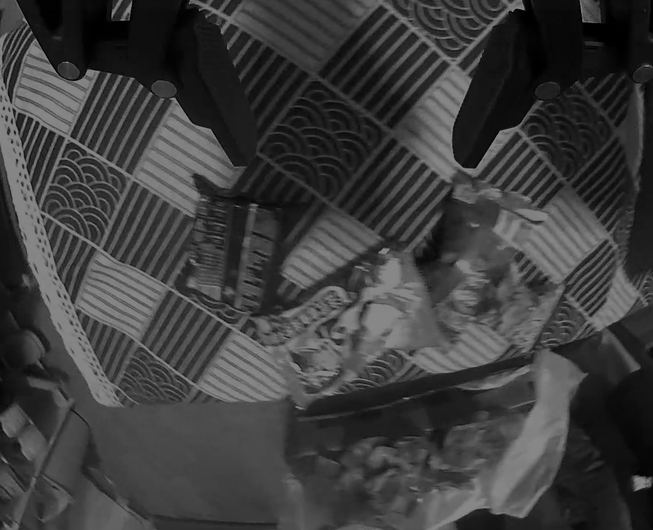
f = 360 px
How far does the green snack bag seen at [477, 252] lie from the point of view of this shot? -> 23.8 centimetres
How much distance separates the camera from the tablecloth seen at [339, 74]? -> 22.6 centimetres
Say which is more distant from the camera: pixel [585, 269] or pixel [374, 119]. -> pixel [585, 269]
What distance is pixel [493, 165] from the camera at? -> 25.7 centimetres
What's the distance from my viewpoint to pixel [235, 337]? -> 31.7 centimetres
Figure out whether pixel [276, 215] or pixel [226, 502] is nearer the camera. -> pixel [276, 215]
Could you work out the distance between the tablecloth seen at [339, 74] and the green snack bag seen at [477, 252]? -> 16.2 centimetres
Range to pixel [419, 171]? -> 26.3 centimetres
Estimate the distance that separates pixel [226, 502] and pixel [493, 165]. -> 145.7 centimetres
